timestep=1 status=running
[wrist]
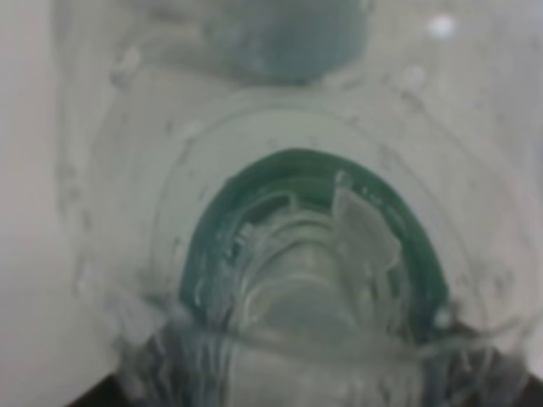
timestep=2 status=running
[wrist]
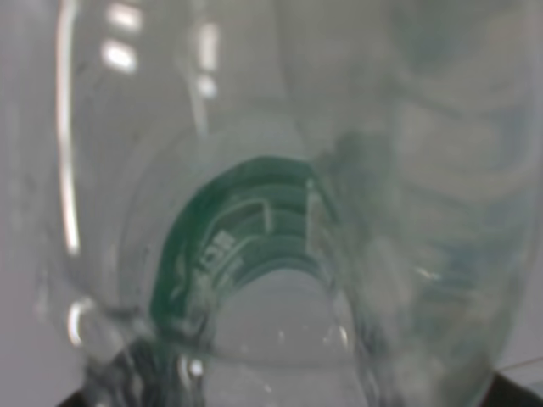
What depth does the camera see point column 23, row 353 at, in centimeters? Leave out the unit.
34.2
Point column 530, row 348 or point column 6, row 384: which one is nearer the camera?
point column 6, row 384
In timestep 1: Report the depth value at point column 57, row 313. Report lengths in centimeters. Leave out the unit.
13.6
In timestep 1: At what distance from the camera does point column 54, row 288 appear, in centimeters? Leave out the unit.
14.1
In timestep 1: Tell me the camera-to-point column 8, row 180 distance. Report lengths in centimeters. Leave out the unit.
16.5
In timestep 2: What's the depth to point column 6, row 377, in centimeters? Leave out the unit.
34.1
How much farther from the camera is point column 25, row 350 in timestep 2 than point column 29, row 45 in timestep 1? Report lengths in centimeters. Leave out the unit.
14.4
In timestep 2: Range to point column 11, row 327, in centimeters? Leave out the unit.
34.2
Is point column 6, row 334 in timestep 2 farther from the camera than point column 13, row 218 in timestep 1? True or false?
true
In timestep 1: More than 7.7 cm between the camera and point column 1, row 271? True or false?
true
